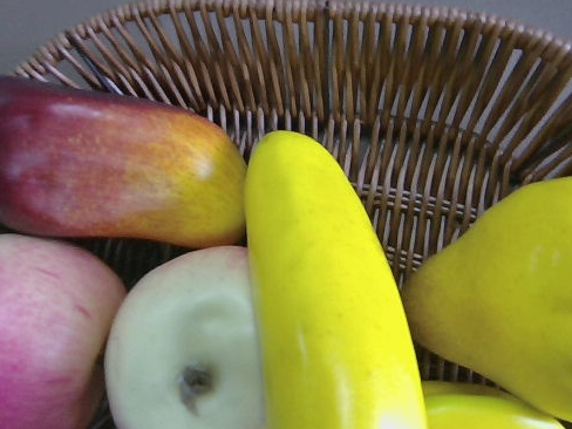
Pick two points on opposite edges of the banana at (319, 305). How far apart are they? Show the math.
Physical size ≈ 3.6 cm
Edge pixels: (256, 312), (400, 298)
Apparent size = √((400 − 256)² + (312 − 298)²) = 145 px
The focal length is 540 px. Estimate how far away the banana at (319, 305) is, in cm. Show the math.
Distance from the camera = focal length × physical size ÷ apparent size = 540 × 3.6 ÷ 145 = 13.4 cm
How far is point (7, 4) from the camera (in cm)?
35.2
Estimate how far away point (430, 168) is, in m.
0.246
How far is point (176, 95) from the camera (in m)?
0.253
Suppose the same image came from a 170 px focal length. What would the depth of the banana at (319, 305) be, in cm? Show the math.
Distance from the camera = focal length × physical size ÷ apparent size = 170 × 3.6 ÷ 145 = 4.2 cm
